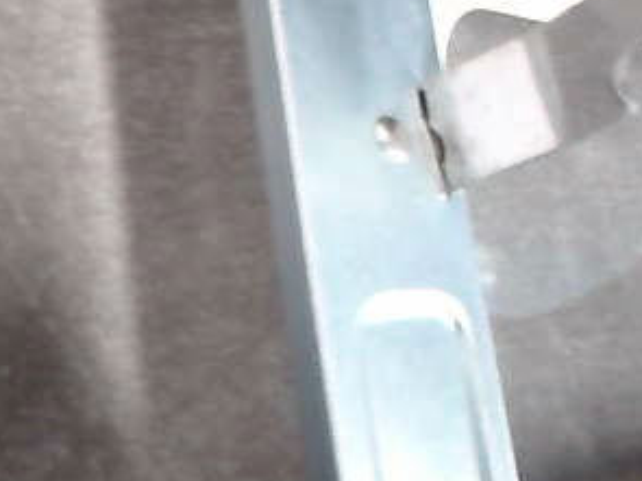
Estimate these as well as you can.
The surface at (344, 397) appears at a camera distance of 11.2 cm.
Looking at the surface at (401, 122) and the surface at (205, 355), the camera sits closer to the surface at (401, 122).
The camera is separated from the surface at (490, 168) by 13.2 cm.
